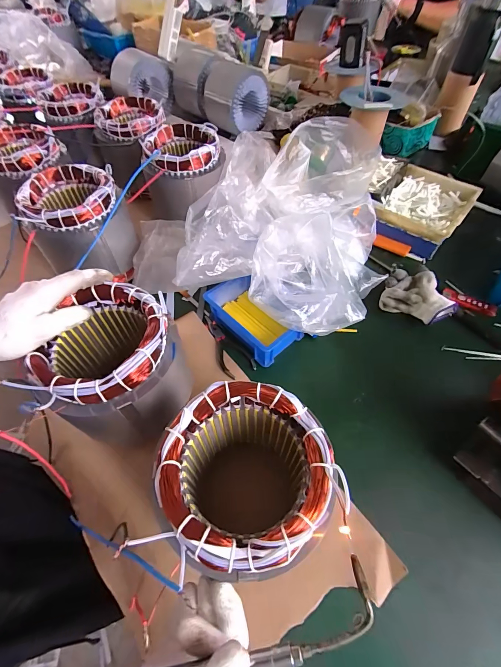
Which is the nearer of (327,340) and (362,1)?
(327,340)

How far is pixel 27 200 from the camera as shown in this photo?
47.4 centimetres

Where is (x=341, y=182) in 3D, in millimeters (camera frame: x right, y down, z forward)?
(150, -249, 515)

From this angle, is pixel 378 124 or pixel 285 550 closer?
pixel 285 550

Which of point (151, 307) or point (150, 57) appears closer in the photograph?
point (151, 307)

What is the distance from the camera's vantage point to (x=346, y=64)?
0.91m

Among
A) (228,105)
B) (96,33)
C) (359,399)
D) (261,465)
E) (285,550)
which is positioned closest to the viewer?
(285,550)

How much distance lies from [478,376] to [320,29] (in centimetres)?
153.2

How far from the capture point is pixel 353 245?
1.927ft

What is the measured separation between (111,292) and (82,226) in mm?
183

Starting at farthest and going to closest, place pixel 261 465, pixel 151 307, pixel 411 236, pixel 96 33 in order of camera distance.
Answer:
1. pixel 96 33
2. pixel 411 236
3. pixel 261 465
4. pixel 151 307

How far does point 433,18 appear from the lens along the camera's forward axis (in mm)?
1409

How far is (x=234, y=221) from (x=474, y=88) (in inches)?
33.74

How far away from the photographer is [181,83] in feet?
3.04

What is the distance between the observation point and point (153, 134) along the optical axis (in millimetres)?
611

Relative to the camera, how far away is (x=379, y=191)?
2.063 feet

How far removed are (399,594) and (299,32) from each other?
1.81 metres

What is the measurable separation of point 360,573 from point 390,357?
35.2cm

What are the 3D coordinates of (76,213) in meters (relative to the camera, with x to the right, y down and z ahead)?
(-0.253, -0.175, 0.456)

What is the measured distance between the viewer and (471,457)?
0.38 m

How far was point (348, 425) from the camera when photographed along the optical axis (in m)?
0.43

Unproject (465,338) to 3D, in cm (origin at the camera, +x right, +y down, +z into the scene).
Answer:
(34.6, 0.8, 50.5)

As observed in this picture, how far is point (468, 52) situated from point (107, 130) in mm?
922
